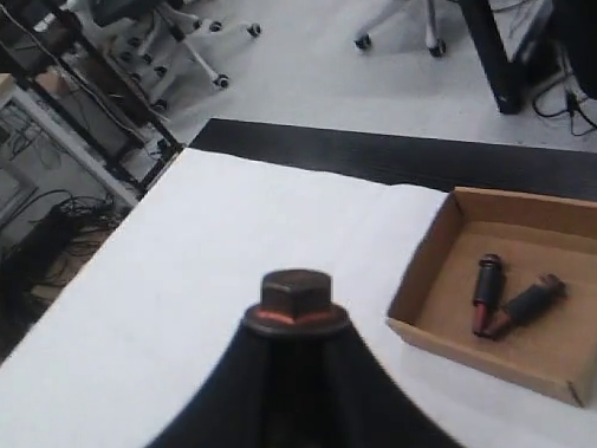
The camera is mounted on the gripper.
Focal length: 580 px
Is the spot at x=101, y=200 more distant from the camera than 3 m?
no
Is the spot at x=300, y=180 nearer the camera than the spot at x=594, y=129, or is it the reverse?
The spot at x=300, y=180, it seems.
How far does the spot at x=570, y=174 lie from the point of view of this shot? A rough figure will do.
0.5 m.
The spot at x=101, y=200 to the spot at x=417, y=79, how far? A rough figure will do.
About 1.3 m, straight-line.
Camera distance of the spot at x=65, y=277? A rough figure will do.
1.9 m or so.
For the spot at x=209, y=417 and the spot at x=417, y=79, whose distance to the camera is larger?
It would be the spot at x=417, y=79.
